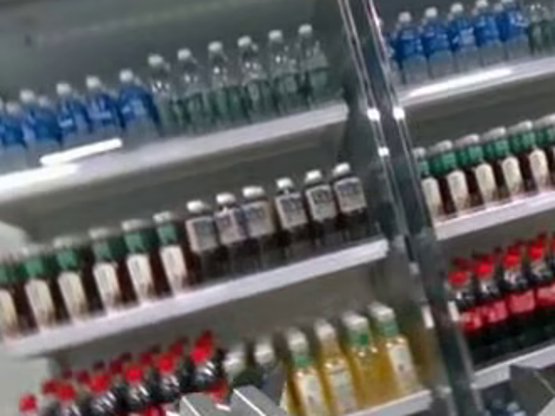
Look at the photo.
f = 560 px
dist pixel (512, 36) to pixel (518, 111), in feet? Reply in plain English.
Answer:
It comes to 1.0 feet.
From where the camera stands, is pixel (171, 215) or pixel (520, 237) closer? Reply in plain English.
Answer:
Pixel (171, 215) is closer to the camera.
If I'm looking through this camera, how far away is pixel (512, 36), in feet? Reply in plain English.
Answer:
Its depth is about 4.5 feet.
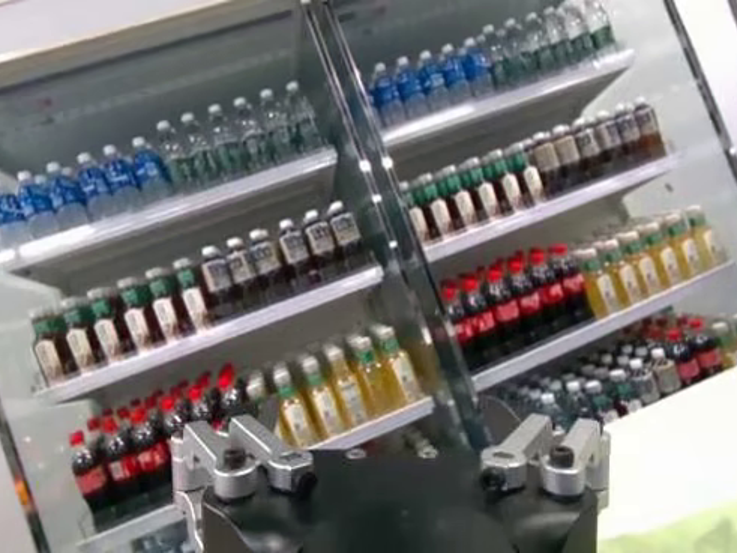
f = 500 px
dist pixel (282, 23) to pixel (374, 259), in feet? Reply in plain English.
Answer:
It comes to 2.2 feet.
From where the camera stands, is pixel (595, 221) or pixel (53, 367) closer? Reply in plain English.
Answer:
Pixel (53, 367) is closer to the camera.
If I'm looking through this camera, how far away is pixel (374, 259), in feet? Reply in plain English.
Answer:
Its depth is about 4.3 feet.
